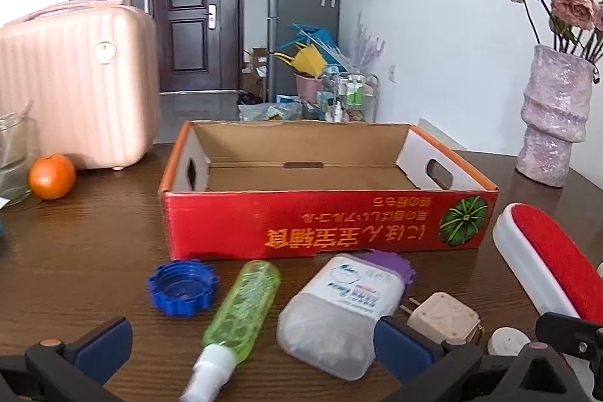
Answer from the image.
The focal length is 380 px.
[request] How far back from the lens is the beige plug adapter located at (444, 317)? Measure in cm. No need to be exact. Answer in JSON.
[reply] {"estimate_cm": 23}
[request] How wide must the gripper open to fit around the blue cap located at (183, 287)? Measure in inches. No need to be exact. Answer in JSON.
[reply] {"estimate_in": 2}
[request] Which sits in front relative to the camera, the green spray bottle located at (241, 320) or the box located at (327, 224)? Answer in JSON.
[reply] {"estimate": "green spray bottle"}
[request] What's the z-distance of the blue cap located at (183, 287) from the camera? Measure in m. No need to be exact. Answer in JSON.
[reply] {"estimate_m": 0.30}
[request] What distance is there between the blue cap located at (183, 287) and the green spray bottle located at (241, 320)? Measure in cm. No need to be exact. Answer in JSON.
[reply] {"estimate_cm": 8}
